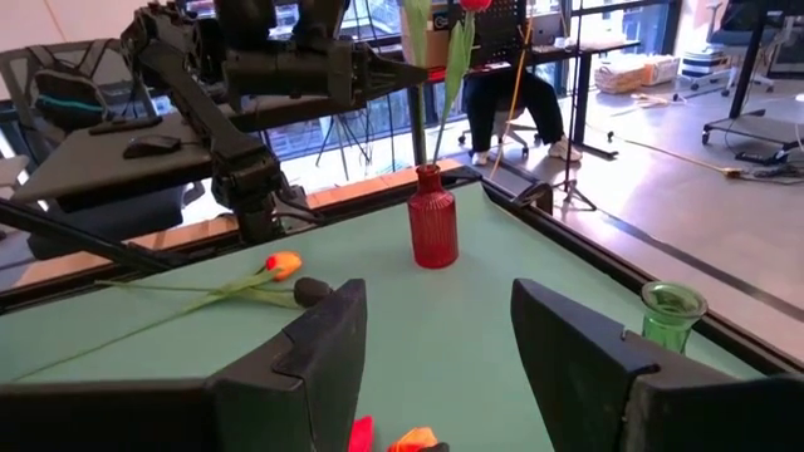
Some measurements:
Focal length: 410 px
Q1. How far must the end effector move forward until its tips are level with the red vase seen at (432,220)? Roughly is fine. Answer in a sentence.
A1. Counting only the direction the gripper points, the red vase seen at (432,220) is ahead of the jaw tips by 15 in.

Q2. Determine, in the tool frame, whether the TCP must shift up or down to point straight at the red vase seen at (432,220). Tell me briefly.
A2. Move the gripper down.

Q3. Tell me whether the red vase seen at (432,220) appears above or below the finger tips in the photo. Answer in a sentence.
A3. The red vase seen at (432,220) appears above the finger tips in the photo.

